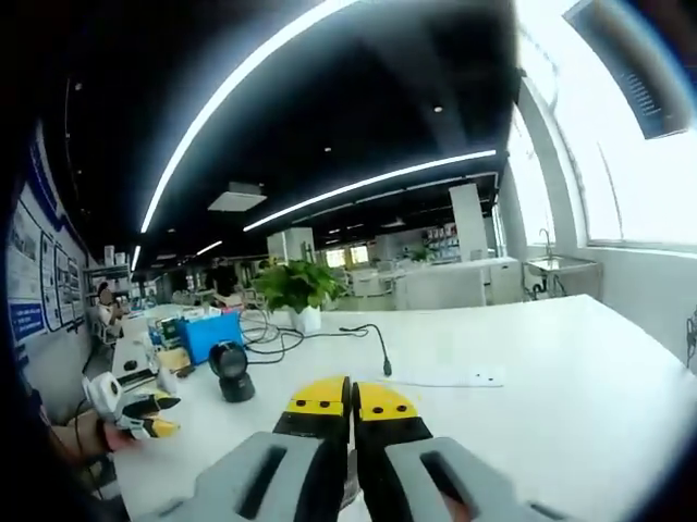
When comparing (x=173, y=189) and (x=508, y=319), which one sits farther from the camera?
(x=173, y=189)

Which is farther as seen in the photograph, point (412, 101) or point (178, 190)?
point (178, 190)

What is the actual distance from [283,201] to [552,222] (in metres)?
4.693

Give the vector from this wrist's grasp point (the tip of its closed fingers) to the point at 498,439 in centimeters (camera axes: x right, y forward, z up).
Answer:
(17.6, 8.3, -18.1)

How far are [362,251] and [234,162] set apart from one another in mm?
3217

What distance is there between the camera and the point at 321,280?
2.937 feet

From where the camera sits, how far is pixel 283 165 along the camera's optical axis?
321.4cm

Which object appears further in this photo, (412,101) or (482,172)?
(482,172)

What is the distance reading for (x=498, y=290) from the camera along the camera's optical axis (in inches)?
97.58

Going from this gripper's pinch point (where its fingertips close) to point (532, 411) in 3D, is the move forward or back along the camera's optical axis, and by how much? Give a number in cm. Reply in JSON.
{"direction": "forward", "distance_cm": 10.7}

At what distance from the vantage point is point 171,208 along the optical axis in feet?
10.877

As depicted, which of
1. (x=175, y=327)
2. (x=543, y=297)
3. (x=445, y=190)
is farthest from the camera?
(x=445, y=190)

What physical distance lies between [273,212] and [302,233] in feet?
2.695

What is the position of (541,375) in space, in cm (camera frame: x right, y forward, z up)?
(34.9, 31.2, -20.8)

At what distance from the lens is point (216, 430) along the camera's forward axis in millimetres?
285

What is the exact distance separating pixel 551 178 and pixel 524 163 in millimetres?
1145

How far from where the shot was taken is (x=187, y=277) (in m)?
5.119

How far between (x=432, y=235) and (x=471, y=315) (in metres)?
4.569

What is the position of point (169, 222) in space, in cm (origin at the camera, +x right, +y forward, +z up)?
(-438.5, 381.1, 106.2)

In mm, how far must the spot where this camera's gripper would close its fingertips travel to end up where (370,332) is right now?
723

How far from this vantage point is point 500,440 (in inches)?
8.13

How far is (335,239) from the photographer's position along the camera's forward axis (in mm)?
5158

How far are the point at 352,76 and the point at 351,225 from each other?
3975 millimetres

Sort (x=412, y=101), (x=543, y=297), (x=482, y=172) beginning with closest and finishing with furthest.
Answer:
(x=543, y=297), (x=412, y=101), (x=482, y=172)

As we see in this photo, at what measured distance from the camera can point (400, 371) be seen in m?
0.497

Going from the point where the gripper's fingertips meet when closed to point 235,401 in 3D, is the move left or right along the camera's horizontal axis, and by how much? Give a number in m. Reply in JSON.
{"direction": "left", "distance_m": 0.288}

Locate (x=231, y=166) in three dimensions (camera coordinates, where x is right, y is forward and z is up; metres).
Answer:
(-1.972, 2.832, 1.542)
